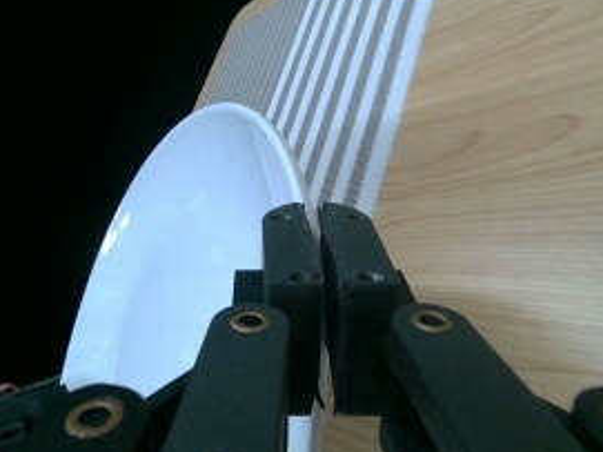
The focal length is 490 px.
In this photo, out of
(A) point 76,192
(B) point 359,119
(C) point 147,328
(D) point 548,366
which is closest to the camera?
(D) point 548,366

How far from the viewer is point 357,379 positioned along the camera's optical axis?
0.078 metres

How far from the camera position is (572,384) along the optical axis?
15.7 cm

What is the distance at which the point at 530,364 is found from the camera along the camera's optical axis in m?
0.169

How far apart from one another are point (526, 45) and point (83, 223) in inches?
36.56

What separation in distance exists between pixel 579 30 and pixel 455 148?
6.9cm

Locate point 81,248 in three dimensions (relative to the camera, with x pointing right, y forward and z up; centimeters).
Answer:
(-45.8, 97.8, -4.6)

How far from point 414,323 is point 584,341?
0.119 m

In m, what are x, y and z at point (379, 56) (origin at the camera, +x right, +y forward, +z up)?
(0.049, 0.310, 0.108)

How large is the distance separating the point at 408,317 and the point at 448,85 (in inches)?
8.32

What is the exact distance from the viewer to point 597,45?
20.0cm

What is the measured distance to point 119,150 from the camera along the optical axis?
0.969 metres

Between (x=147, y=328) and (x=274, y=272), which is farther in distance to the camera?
(x=147, y=328)

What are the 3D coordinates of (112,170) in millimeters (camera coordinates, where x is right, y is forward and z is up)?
(-391, 972, 115)

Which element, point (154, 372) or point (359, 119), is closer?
point (154, 372)

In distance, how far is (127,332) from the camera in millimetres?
231

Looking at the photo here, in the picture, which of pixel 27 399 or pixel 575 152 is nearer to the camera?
pixel 575 152

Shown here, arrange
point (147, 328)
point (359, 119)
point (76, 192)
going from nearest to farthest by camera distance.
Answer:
point (147, 328)
point (359, 119)
point (76, 192)

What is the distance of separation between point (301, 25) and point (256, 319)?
1.310 feet

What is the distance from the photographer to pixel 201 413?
52mm

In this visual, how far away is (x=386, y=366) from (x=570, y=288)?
12.3cm

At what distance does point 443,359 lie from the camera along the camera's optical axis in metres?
0.062

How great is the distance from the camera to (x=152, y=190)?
23.2cm
